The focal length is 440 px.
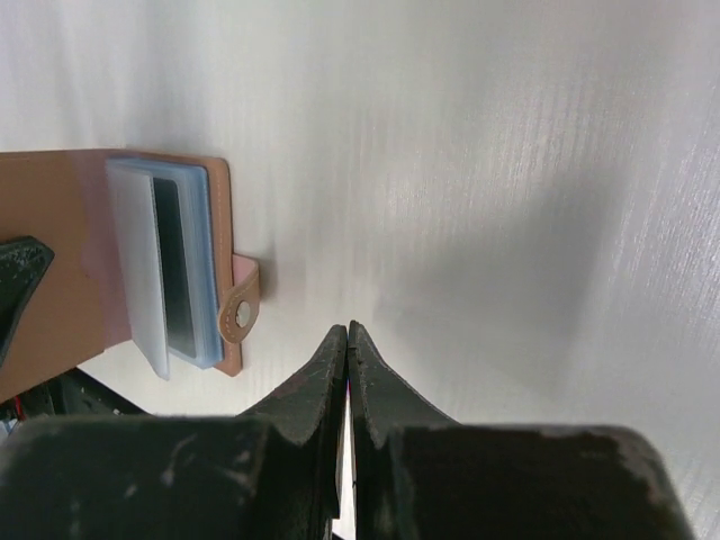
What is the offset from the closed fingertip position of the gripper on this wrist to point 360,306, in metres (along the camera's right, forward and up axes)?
(0.004, 0.017, 0.008)

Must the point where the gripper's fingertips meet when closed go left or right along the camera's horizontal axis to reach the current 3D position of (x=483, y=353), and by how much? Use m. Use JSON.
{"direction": "right", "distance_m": 0.044}

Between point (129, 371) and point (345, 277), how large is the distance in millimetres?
197

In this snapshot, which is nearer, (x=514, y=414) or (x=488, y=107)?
(x=488, y=107)

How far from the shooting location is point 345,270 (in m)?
0.165

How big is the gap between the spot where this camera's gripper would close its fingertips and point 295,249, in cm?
4.6

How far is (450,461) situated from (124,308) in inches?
9.06

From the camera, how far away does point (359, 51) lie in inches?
5.45

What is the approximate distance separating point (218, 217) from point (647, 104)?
0.150m

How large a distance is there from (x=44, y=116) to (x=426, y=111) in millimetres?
242

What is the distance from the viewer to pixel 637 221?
0.362 feet

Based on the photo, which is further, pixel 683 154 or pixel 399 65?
pixel 399 65

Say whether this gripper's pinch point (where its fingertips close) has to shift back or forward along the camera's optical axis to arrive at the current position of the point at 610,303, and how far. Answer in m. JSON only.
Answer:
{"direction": "back", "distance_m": 0.030}

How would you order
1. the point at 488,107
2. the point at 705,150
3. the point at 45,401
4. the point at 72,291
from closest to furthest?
the point at 705,150 → the point at 488,107 → the point at 72,291 → the point at 45,401

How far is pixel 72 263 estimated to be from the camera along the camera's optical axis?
0.198 metres

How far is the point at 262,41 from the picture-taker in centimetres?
15.7

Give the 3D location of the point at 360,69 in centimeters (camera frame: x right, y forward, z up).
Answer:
(0.0, 14.0, 6.5)

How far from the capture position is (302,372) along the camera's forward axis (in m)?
0.099

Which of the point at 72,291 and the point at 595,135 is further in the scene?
the point at 72,291

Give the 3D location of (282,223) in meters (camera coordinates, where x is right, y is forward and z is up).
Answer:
(-0.031, 0.176, 0.020)

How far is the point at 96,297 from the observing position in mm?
210

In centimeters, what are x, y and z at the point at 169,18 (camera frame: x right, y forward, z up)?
(-7.8, 17.9, 10.5)

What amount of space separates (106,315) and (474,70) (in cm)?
19.9

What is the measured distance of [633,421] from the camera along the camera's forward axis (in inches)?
4.87

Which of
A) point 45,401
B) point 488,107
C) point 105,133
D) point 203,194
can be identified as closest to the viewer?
point 488,107

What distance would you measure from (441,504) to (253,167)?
6.47 inches

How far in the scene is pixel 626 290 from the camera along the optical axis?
116mm
